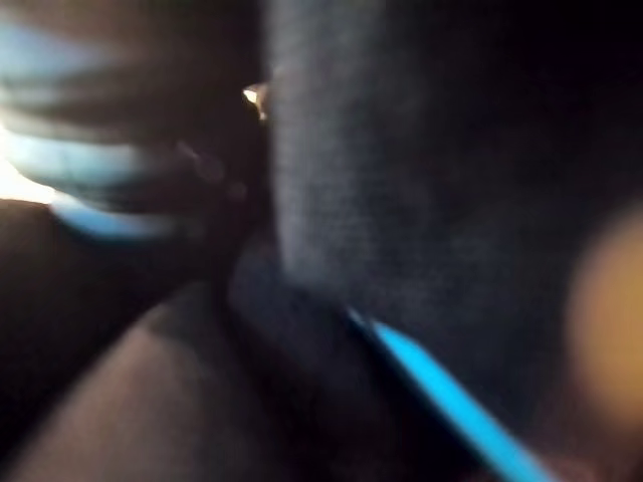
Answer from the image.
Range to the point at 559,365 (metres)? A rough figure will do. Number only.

0.09

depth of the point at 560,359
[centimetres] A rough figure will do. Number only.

9

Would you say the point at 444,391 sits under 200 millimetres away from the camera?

Yep.

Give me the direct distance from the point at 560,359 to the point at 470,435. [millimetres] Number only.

34

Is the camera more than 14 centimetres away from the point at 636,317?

Nope.

